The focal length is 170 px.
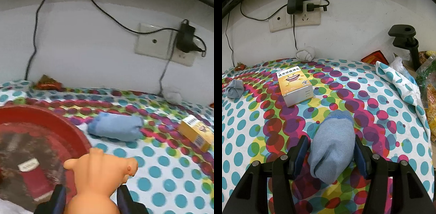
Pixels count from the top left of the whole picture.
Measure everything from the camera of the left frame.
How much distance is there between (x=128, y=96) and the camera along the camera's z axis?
44.5 centimetres

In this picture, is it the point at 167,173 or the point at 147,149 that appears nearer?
the point at 167,173

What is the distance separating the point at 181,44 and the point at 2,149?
0.442 metres

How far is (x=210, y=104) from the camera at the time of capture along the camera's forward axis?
49.3 cm

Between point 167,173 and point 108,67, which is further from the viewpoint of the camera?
point 108,67

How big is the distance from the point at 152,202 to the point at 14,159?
0.760 feet

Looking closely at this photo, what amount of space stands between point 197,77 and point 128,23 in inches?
9.97

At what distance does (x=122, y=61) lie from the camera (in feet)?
1.394

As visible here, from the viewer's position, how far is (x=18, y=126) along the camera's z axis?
29.8 cm

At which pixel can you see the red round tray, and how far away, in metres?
(67,123), 0.265 metres

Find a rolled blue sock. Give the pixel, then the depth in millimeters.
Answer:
(115, 127), 281 millimeters

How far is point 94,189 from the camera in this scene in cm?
9.3

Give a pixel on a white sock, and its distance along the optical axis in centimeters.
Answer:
(0, 211), 11.5 centimeters

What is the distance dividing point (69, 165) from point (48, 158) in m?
0.135

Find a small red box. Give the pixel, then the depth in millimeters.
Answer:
[36, 179], 180 millimeters

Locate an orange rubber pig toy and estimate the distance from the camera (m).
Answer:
(93, 195), 0.088 m

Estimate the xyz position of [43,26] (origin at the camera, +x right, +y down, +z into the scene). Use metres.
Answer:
(-0.149, -0.213, 0.359)

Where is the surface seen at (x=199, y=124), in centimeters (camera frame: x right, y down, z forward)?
(21.6, 2.9, 33.7)

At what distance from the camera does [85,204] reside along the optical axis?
8.2 centimetres

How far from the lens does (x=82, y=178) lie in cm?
10.3

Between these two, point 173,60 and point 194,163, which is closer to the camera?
point 194,163

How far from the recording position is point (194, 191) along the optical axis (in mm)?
224
